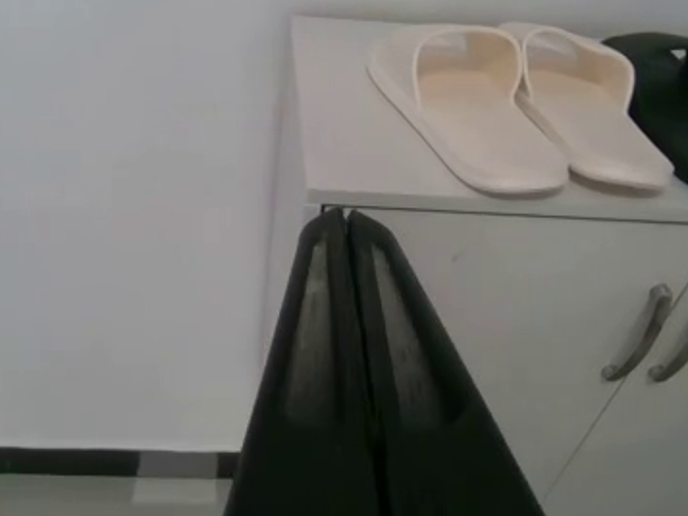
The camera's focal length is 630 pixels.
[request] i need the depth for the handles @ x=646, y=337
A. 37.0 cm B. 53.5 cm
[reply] A
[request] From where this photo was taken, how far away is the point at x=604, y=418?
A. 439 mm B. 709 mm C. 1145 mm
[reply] A
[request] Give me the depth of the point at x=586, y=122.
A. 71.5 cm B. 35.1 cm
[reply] B
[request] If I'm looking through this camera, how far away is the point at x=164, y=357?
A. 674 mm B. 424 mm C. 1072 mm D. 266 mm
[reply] A
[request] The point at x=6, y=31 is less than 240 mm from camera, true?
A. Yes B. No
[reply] B
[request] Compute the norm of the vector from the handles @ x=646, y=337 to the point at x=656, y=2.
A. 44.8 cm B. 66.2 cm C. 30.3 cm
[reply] C
